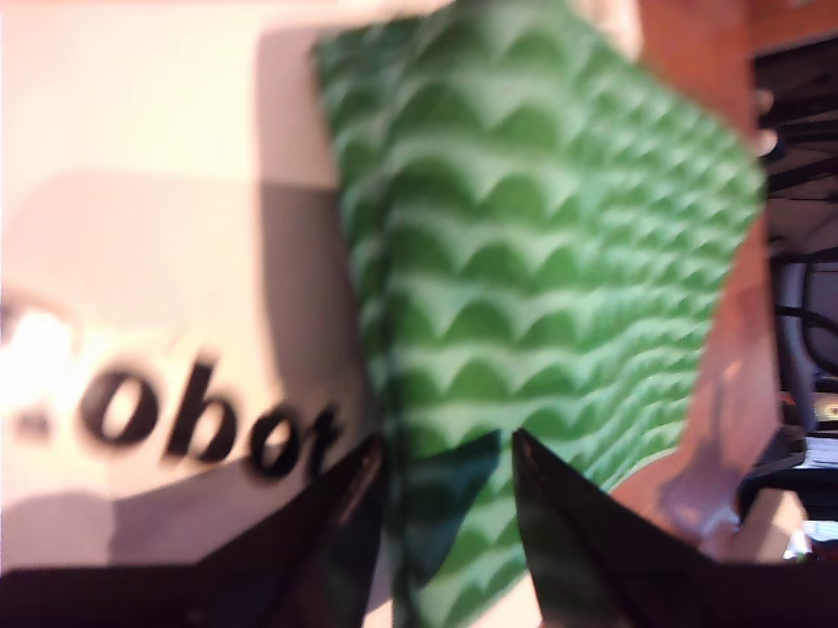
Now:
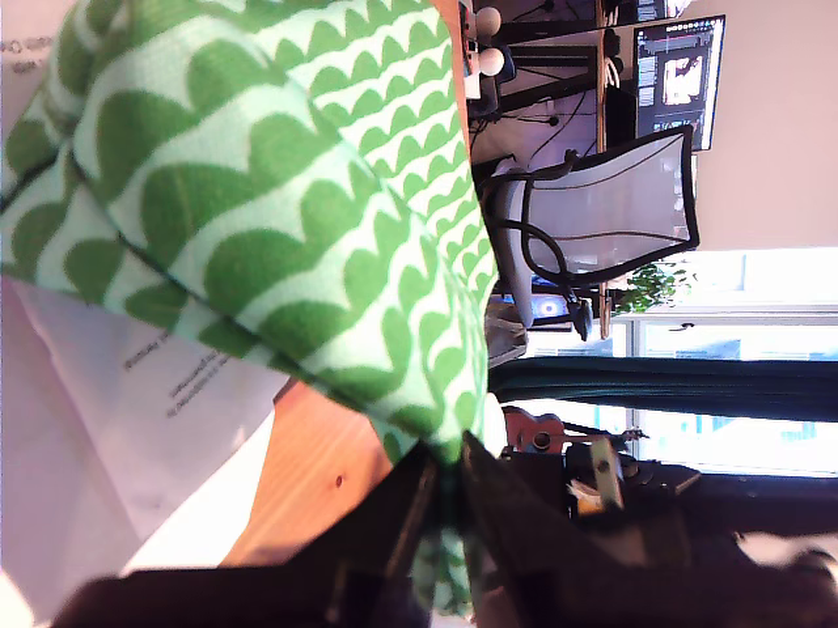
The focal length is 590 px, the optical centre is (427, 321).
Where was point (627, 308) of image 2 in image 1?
out of view
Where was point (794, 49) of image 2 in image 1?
out of view
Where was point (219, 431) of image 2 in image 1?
hidden
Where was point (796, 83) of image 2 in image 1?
out of view
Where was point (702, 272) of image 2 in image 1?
out of view
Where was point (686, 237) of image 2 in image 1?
out of view
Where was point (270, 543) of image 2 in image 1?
hidden
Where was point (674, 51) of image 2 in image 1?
out of view
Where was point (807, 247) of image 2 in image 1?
out of view
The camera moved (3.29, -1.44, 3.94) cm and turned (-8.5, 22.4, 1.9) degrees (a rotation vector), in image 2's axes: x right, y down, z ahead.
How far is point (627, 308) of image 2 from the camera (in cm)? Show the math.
Same point in image 1: out of view, so can't triangulate
Depth by eye: about 376.5 cm
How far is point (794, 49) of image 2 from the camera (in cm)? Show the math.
Same point in image 1: out of view, so can't triangulate
Depth by eye: about 271.5 cm
